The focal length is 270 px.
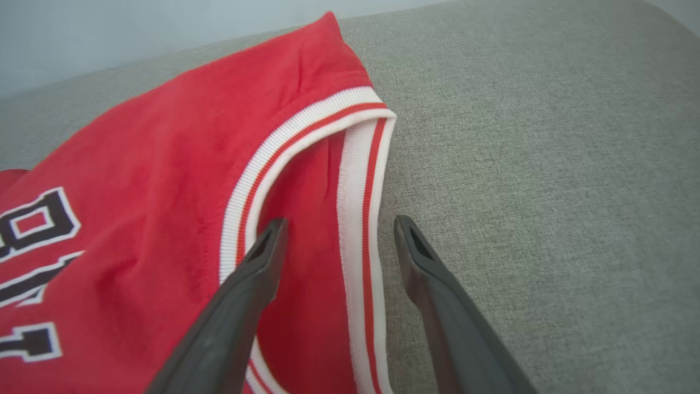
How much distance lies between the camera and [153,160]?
11.5 cm

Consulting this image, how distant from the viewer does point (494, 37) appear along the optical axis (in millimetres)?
190

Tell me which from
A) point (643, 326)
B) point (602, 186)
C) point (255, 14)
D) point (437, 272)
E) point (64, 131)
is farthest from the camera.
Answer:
point (255, 14)

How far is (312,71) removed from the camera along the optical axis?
11.8 centimetres

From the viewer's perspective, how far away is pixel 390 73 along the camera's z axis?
17.4 cm

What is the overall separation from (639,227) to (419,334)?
0.112 metres

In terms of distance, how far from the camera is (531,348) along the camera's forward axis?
97 mm

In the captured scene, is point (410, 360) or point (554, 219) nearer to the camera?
point (410, 360)

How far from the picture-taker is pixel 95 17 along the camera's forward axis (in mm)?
328

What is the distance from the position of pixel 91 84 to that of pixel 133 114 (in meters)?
0.135

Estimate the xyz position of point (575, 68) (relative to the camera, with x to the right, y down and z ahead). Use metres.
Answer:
(0.147, -0.083, 0.168)

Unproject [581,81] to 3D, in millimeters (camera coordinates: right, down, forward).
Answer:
(144, -72, 162)

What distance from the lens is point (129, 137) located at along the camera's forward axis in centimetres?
12.0

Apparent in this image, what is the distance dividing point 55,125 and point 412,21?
0.893ft

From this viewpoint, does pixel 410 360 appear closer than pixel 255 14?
Yes

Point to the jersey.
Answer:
(164, 180)

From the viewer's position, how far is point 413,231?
0.093 meters

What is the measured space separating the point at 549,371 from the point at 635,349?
3.6 cm
